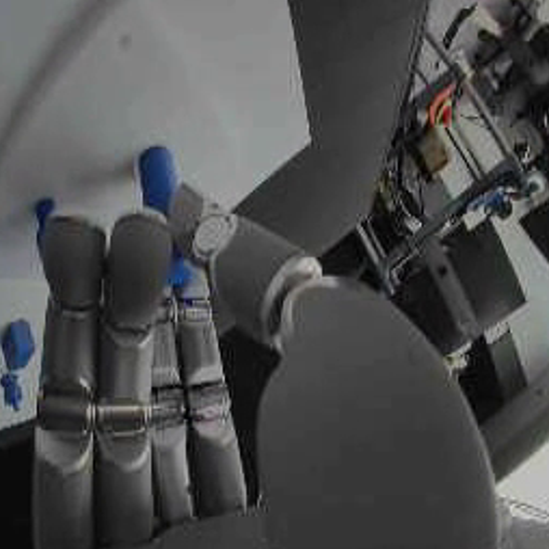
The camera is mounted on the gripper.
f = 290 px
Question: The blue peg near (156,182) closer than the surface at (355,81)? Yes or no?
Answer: Yes.

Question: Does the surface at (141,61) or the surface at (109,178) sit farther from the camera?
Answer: The surface at (109,178), by depth.

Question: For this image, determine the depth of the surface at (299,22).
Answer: About 127 mm from the camera.

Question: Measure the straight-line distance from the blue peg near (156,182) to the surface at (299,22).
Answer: About 93 mm apart.

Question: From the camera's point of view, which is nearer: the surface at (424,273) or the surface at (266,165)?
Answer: The surface at (266,165), I think.

